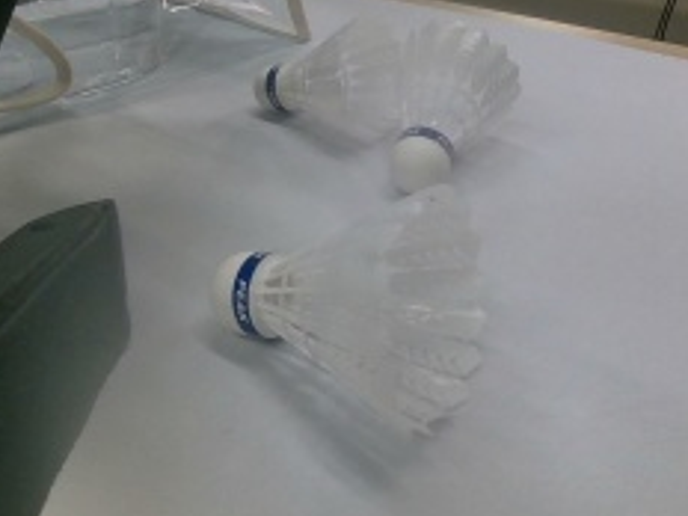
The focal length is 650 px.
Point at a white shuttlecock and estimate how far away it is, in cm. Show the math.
Pixel: (372, 298)
Edges: (335, 240), (399, 425)
Size in pixels = sqrt((399 - 335)^2 + (425 - 240)^2) = 196 px
Real size: about 5.2 cm
Depth = focal length * real size / size in pixels = 650 * 5.2 / 196 = 17.2 cm
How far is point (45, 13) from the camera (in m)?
0.531
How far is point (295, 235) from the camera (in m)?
0.252
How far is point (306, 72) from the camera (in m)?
0.328
